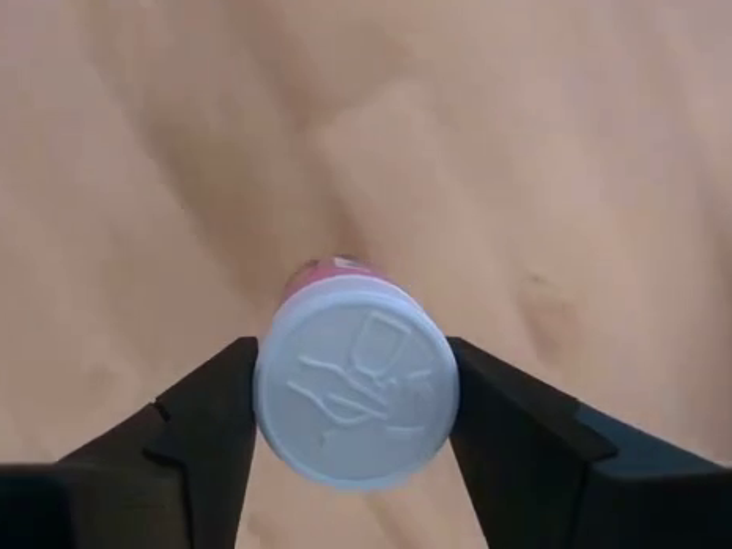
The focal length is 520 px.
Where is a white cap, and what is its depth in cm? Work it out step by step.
Location: (358, 367)
Opposite edges: (324, 483), (391, 285)
Apparent size = √((391 - 324)² + (483 - 285)²) = 209 px
Real size ≈ 3.8 cm
Depth = focal length · real size / apparent size = 520 · 3.8 / 209 = 9.5 cm
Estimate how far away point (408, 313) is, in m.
0.092
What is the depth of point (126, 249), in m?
0.180
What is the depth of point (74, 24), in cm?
16.5
